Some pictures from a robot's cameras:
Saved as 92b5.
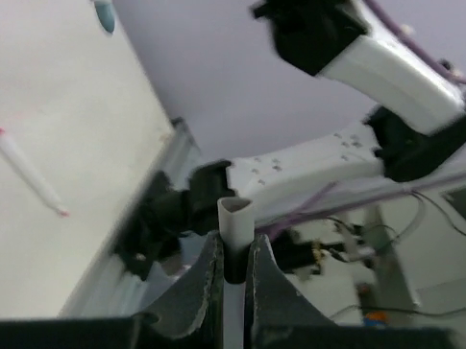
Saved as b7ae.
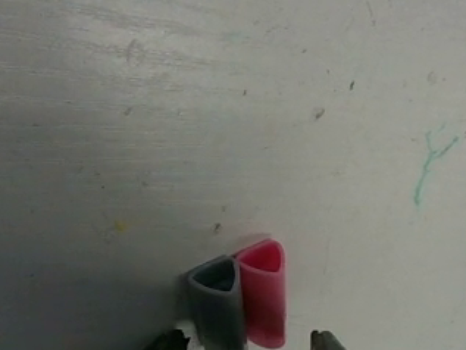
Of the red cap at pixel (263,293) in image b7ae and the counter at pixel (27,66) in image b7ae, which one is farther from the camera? Of the counter at pixel (27,66) in image b7ae and the red cap at pixel (263,293) in image b7ae, the camera is farther from the red cap.
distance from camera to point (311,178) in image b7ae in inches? Point (311,178) in image b7ae is at a depth of 5.7 inches.
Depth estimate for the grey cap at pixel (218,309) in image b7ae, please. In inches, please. The range from the camera to the grey cap at pixel (218,309) in image b7ae is 5.4 inches.
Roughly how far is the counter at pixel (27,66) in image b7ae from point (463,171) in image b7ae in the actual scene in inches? The vector from the counter at pixel (27,66) in image b7ae to point (463,171) in image b7ae has a length of 5.2 inches.
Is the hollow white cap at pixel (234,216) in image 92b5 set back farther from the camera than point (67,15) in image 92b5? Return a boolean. False
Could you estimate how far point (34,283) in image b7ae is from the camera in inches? Looking through the camera, point (34,283) in image b7ae is about 4.7 inches away.
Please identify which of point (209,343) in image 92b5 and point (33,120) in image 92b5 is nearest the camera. Measured from the camera, the closer of point (209,343) in image 92b5 and point (33,120) in image 92b5 is point (209,343) in image 92b5.
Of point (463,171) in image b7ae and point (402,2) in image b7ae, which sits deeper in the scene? As for point (463,171) in image b7ae and point (402,2) in image b7ae, the farther away is point (463,171) in image b7ae.
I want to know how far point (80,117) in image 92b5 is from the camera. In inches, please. Seen from the camera, point (80,117) in image 92b5 lies at a depth of 19.3 inches.
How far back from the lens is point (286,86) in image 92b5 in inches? From where the picture was taken, point (286,86) in image 92b5 is about 29.6 inches away.
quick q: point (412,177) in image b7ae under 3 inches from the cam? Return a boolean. False
